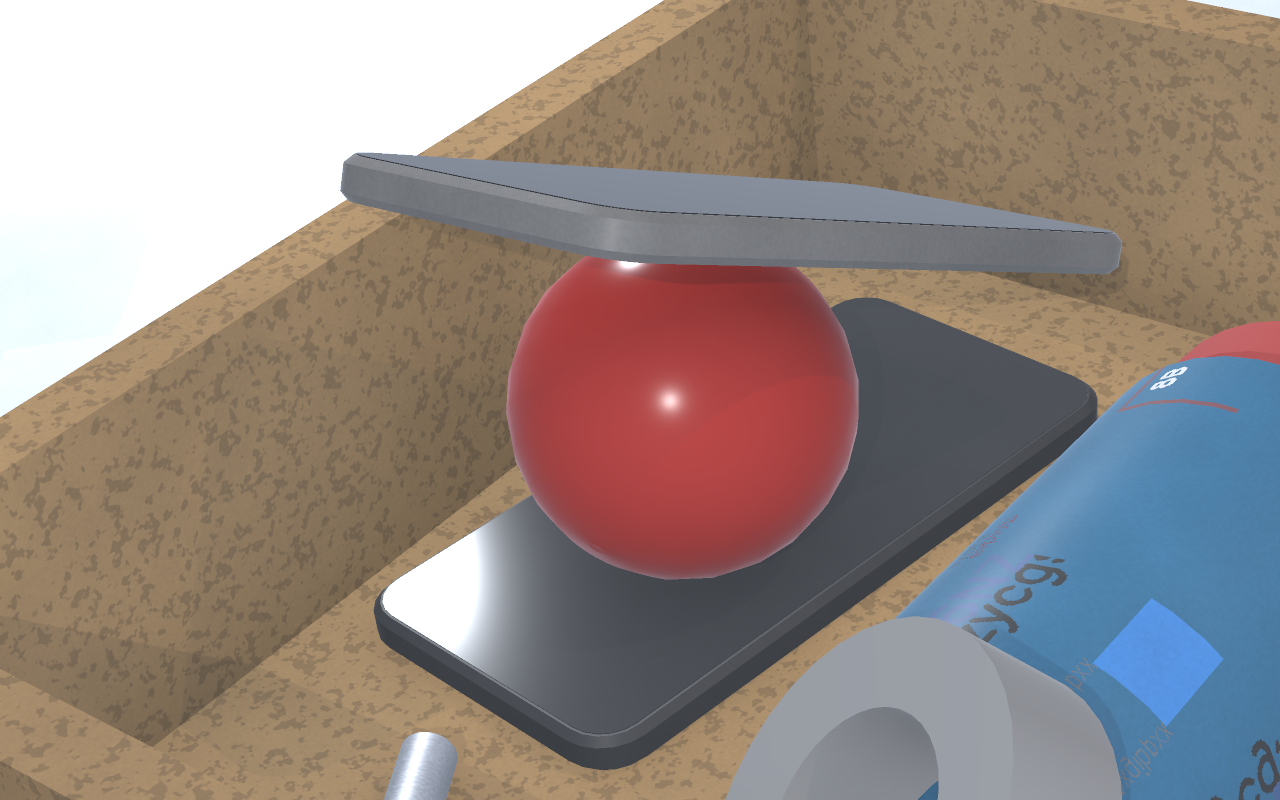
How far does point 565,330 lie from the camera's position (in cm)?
44.9

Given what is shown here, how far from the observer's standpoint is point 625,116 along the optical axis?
530 millimetres

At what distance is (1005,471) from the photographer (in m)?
0.501

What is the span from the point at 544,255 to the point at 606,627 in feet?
0.297

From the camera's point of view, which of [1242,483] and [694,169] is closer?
[1242,483]

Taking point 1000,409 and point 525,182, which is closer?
point 525,182

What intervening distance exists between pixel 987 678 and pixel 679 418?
141 mm

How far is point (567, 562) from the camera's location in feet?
1.601

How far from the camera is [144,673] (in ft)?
1.506

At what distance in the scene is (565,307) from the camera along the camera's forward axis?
17.82 inches

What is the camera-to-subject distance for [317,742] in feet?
1.518

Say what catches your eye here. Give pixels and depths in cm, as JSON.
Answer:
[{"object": "phone", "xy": [705, 639], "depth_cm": 46.4}]

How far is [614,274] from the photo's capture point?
451 mm

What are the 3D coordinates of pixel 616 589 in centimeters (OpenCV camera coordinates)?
(-0.5, 3.7, 47.9)

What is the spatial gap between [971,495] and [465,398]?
0.346 ft

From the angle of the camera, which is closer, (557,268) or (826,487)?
(826,487)

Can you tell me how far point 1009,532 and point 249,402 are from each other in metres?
0.153

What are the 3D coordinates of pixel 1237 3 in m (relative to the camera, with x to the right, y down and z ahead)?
(0.167, -0.111, 0.695)
